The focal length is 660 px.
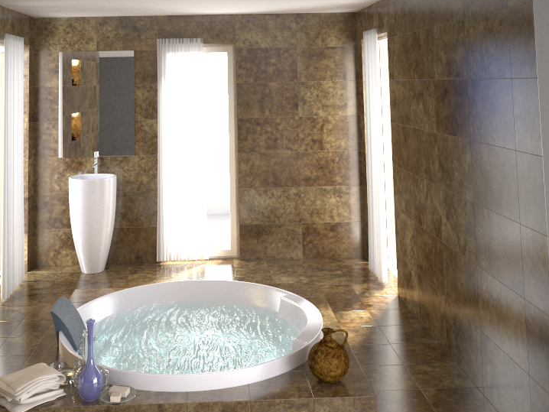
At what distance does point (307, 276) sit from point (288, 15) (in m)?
2.54

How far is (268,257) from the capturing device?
23.2 feet

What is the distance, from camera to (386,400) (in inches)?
165

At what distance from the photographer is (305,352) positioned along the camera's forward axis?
14.3 ft

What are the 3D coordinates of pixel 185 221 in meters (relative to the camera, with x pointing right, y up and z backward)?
(-0.90, -0.15, -6.94)

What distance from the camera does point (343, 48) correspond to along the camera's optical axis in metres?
6.76

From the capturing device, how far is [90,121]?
6.66 metres

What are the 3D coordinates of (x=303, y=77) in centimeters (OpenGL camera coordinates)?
(31, 129, -678)

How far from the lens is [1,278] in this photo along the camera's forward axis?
228 inches

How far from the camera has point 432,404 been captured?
13.6 ft

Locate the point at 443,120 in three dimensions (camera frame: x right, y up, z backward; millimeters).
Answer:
(1109, 553, -4411)

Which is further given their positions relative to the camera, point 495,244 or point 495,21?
point 495,244

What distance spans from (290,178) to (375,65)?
1.59m

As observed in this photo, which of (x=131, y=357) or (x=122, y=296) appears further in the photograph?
(x=122, y=296)

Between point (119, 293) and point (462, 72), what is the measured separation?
3077 millimetres

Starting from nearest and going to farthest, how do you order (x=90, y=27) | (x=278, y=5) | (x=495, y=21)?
(x=495, y=21)
(x=278, y=5)
(x=90, y=27)

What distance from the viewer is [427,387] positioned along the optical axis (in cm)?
435

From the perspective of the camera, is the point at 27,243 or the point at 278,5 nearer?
the point at 278,5

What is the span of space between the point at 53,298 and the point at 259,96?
2681 millimetres

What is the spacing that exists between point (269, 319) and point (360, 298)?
1026 millimetres

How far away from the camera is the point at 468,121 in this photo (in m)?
3.99

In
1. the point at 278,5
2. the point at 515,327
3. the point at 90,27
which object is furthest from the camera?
the point at 90,27

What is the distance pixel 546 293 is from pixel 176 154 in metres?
4.20
